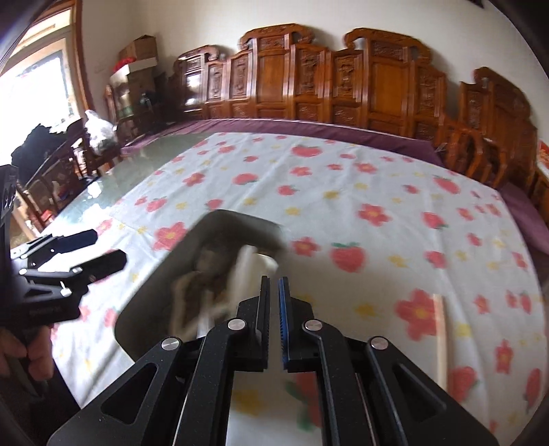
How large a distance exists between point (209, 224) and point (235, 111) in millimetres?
1333

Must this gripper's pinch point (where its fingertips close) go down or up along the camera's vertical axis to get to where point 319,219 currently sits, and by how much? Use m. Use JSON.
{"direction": "up", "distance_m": 0.056}

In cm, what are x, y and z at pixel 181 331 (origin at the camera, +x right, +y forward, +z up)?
(-9.7, 19.1, -10.6)

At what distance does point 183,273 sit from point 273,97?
1.278m

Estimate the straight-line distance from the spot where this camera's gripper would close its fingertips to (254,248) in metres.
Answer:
0.123

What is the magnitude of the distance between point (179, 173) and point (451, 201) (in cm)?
66.1

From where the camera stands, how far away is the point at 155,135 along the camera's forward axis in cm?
128.8

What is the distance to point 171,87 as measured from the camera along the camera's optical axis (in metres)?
1.404

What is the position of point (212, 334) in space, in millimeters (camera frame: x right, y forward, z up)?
(-23, 72, -39)

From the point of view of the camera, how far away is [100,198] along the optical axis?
0.475 m

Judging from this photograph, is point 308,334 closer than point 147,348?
Yes

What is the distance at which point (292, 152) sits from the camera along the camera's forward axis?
1.705 feet

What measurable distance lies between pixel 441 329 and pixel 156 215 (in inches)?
19.58

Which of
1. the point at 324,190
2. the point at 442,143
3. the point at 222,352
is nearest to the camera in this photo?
the point at 222,352

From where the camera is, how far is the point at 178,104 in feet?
4.806

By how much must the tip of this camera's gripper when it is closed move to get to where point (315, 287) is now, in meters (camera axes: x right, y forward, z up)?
(0.049, 0.112, -0.029)

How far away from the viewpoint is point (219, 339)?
69mm

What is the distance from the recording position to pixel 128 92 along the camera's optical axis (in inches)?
46.38

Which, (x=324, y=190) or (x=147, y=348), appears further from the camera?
(x=324, y=190)

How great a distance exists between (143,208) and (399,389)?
487mm

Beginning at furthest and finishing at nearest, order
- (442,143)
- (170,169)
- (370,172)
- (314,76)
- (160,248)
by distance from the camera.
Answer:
(314,76), (442,143), (170,169), (370,172), (160,248)

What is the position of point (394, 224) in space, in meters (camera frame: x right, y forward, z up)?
(0.198, 0.304, 0.012)

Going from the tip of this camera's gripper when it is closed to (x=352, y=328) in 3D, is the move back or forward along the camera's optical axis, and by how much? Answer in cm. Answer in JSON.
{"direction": "forward", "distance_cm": 6.9}

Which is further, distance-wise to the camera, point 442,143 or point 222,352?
point 442,143

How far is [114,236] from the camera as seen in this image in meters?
0.340

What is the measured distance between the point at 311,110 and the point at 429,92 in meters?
0.730

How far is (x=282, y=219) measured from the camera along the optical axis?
33.2 cm
